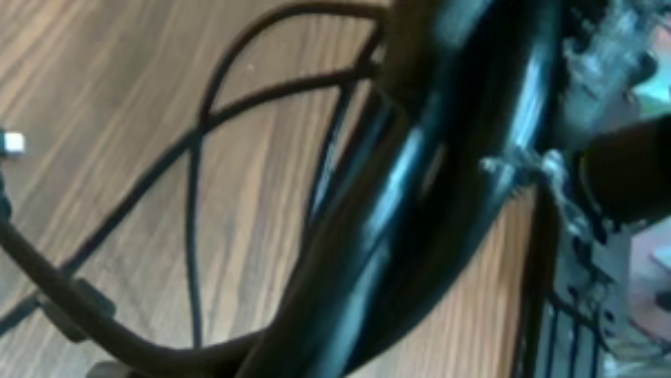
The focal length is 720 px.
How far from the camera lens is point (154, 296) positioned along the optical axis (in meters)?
0.324

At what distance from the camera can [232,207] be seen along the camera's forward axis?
1.185 feet

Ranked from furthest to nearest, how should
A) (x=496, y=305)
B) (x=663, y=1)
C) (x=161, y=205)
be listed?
(x=496, y=305)
(x=161, y=205)
(x=663, y=1)

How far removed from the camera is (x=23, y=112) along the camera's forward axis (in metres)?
0.308

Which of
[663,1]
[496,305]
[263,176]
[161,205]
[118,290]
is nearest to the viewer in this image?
[663,1]

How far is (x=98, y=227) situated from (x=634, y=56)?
11.08 inches

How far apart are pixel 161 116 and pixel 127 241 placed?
6.6 centimetres

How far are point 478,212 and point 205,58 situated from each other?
32.0 centimetres

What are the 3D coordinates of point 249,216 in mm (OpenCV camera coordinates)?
(-44, 14, 366)

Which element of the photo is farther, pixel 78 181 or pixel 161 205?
pixel 161 205

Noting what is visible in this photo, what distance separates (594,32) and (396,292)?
0.033 metres

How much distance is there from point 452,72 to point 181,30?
31.9 cm

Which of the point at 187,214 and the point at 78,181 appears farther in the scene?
the point at 187,214

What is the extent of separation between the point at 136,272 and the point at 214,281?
3.9cm

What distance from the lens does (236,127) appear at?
0.375 meters

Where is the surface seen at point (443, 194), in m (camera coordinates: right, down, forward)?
(0.011, 0.001, 0.077)

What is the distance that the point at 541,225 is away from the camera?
497 millimetres

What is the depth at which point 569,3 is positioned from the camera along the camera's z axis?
71mm

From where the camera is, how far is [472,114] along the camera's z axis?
74 millimetres

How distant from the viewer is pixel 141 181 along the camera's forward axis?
13.16 inches

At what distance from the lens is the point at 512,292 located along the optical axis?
47.0 centimetres

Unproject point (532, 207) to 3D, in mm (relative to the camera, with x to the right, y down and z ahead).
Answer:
(131, 12, 503)

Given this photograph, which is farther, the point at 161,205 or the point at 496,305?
the point at 496,305
